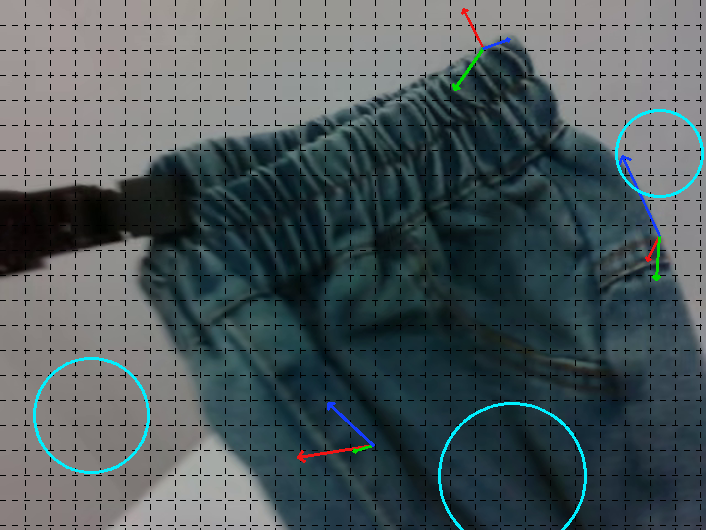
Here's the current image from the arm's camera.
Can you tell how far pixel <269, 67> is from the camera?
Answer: ~49 cm
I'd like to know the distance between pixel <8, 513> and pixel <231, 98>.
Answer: ~60 cm
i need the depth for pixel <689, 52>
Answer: ~37 cm
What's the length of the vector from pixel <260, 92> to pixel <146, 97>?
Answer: ~11 cm
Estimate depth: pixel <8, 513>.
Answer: ~80 cm
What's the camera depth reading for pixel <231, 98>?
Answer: ~51 cm
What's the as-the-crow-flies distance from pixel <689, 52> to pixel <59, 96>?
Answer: ~49 cm
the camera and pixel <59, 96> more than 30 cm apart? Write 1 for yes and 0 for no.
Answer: 1
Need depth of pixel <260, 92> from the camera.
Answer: ~50 cm
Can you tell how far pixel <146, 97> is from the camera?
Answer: ~54 cm
